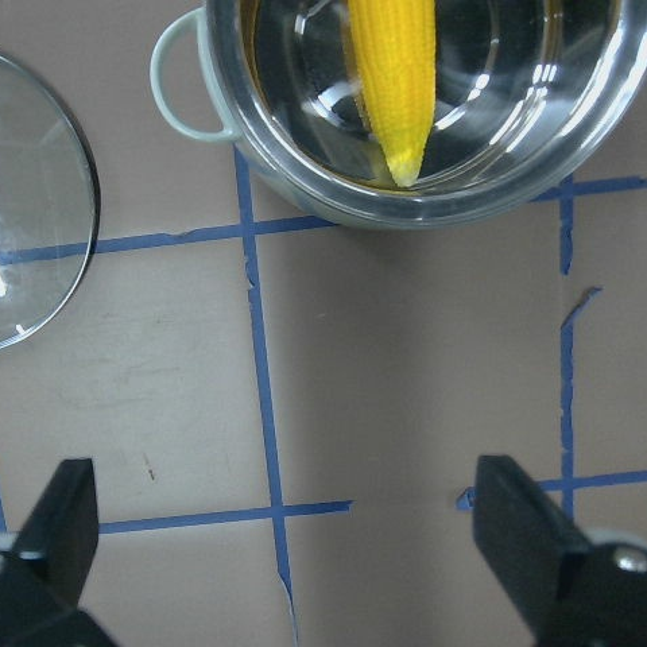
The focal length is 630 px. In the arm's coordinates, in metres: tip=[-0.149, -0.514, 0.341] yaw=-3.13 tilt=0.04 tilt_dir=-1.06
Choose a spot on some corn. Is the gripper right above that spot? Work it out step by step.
Corn: at (395, 80)
Spot straight below the gripper: (272, 298)
Gap right in the picture ≈ 0.074 m
Gap up in the picture ≈ 0.141 m
Picture right, in the arm's axes = (cos(yaw), sin(yaw)) = (cos(-3.13), sin(-3.13)) = (-1.000, -0.012)
Picture up, in the arm's axes = (-sin(yaw), cos(yaw)) = (0.012, -1.000)
Move = gap right · picture right + gap up · picture up = 0.074 · (-1.000, -0.012) + 0.141 · (0.012, -1.000) = (-0.072, -0.142) m
Target = tip + move = (-0.149, -0.514) + (-0.072, -0.142) = (-0.221, -0.656) m
Length of the move = √((-0.072)² + (-0.142)²) = 0.159 m
Lined up (within 0.02 m)? 0.159 ≥ 0.02, so no
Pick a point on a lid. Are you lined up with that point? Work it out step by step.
Lid: at (0, 270)
Spot straight below the gripper: (272, 298)
Gap right in the picture ≈ -0.211 m
Gap up in the picture ≈ 0.024 m
Picture right, in the arm's axes = (cos(yaw), sin(yaw)) = (cos(-3.13), sin(-3.13)) = (-1.000, -0.012)
Picture up, in the arm's axes = (-sin(yaw), cos(yaw)) = (0.012, -1.000)
Move = gap right · picture right + gap up · picture up = -0.211 · (-1.000, -0.012) + 0.024 · (0.012, -1.000) = (0.211, -0.021) m
Target = tip + move = (-0.149, -0.514) + (0.211, -0.021) = (0.062, -0.535) m
Length of the move = √(0.211² + (-0.021)²) = 0.212 m
Lined up (within 0.02 m)? 0.212 ≥ 0.02, so no
